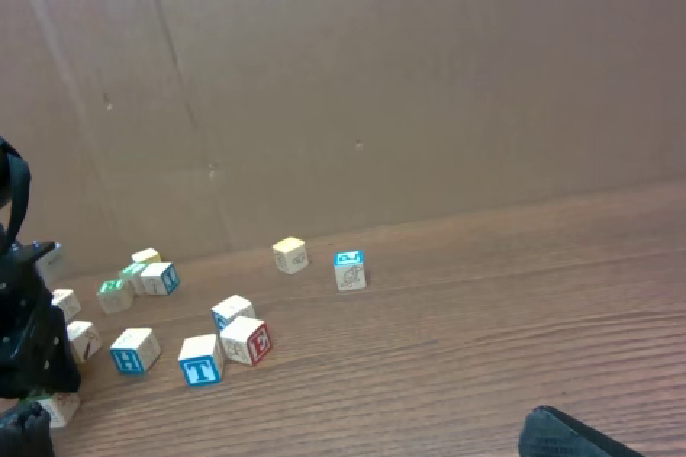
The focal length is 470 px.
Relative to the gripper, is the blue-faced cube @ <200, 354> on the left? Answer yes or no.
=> yes
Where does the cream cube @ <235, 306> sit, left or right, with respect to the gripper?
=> left
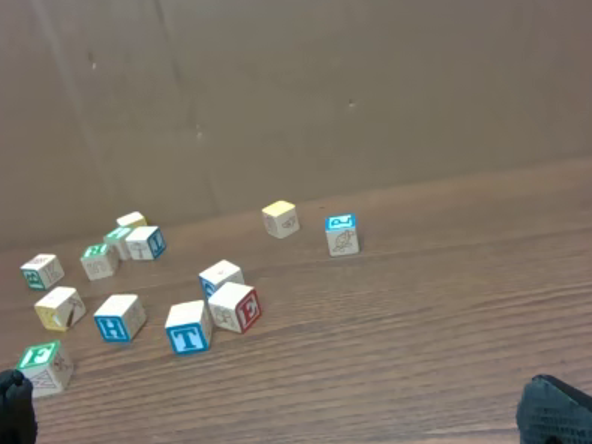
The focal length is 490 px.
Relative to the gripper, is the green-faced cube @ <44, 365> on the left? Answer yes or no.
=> yes
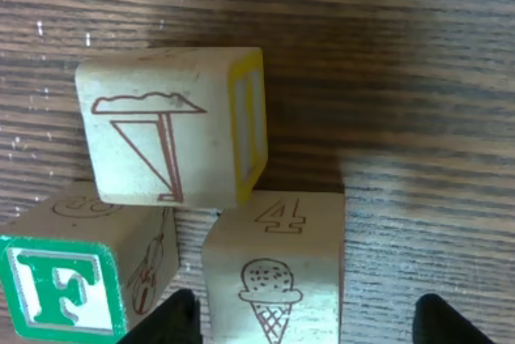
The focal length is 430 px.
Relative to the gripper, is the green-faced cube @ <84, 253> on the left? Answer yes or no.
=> yes
